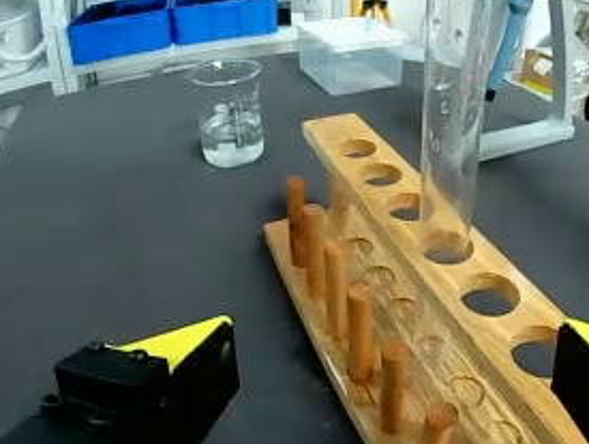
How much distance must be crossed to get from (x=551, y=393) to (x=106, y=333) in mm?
243

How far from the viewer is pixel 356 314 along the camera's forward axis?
17.6 centimetres

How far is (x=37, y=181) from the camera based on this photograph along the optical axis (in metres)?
0.416

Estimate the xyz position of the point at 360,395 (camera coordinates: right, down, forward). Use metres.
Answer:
(0.028, 0.082, 0.201)

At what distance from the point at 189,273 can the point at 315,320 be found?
104 millimetres

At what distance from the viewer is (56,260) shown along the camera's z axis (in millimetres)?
317

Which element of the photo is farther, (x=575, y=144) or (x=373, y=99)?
(x=373, y=99)

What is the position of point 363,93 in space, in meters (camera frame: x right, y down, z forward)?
(0.082, -0.157, 0.533)

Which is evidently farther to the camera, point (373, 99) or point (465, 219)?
point (373, 99)

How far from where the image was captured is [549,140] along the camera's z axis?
0.397 meters

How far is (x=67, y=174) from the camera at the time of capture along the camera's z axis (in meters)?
0.423

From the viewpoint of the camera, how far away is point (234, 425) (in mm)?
209

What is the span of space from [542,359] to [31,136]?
1.937 ft

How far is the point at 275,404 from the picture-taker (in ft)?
0.712

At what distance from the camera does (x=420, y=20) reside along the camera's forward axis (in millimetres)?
2427

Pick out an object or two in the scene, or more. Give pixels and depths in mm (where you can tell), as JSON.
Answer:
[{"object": "rack", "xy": [412, 374]}, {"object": "tube", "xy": [457, 71], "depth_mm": 131}]

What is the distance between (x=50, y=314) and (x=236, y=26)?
156.2 cm

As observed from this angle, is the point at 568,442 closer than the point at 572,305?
Yes
